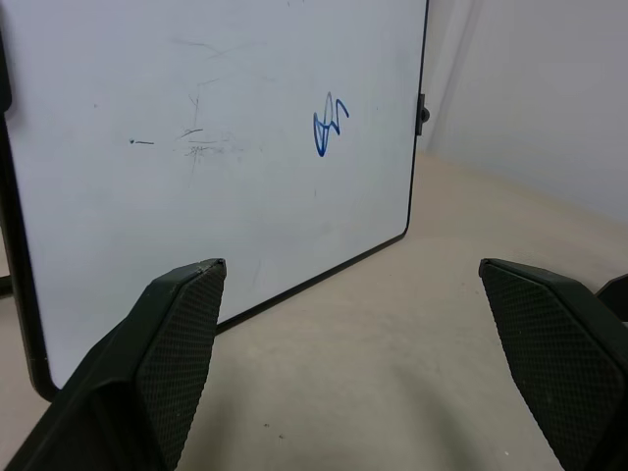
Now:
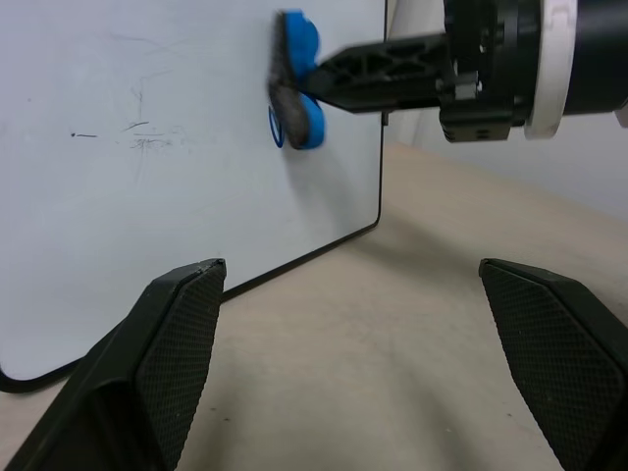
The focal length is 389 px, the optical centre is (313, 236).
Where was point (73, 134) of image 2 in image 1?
[132, 141]
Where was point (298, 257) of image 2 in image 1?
[333, 266]
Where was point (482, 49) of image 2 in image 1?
moved
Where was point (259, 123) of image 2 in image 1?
[303, 130]
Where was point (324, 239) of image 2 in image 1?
[357, 248]
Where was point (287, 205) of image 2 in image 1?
[325, 213]
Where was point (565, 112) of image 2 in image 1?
moved
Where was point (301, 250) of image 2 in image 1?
[336, 259]
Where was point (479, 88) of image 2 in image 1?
moved
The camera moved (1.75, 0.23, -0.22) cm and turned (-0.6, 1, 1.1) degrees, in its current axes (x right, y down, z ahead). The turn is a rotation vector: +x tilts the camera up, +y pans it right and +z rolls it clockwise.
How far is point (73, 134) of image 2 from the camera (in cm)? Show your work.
Same point in image 1: (132, 141)
Lens distortion: small
With the camera's turn undone = (132, 141) rotated by (0.6, -1, -1.1) degrees = (121, 139)
Parallax in x = 121 - 73 = 48 px
Pixels from centre = 121 - 313 = -192 px
Depth = (focal length · move right - pixels from centre · move ahead) / parallax = (389 · 1.75 - (-192) · (-0.22)) / 48 = (680.75 - 42.24) / 48 = 638.51 / 48 = 13.3 cm
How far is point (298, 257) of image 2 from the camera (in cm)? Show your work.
Same point in image 1: (333, 266)
Lens distortion: small
With the camera's turn undone = (333, 266) rotated by (0.6, -1, -1.1) degrees = (327, 262)
Parallax in x = 327 - 298 = 29 px
Pixels from centre = 327 - 313 = 14 px
Depth = (focal length · move right - pixels from centre · move ahead) / parallax = (389 · 1.75 - 14 · (-0.22)) / 29 = (680.75 - (-3.08)) / 29 = 683.83 / 29 = 23.6 cm
